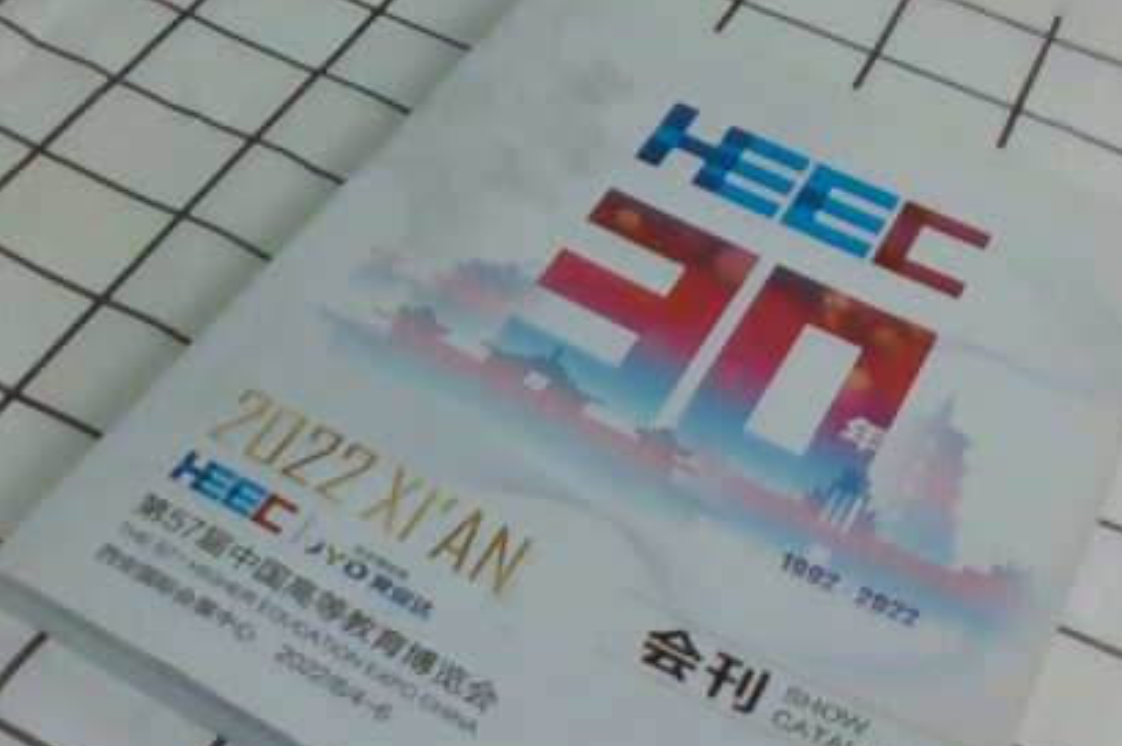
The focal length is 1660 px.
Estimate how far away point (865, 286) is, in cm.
46.8
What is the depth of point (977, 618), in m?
0.399
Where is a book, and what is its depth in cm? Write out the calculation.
Position in the image: (624, 407)
Edge pixels: (220, 318), (1039, 672)
Size in the image = √((1039 − 220)² + (672 − 318)²) = 892 px
Actual size ≈ 21.7 cm
Distance from the camera = focal length × actual size / size in the image = 1660 × 21.7 / 892 = 40.4 cm
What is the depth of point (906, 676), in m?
0.386
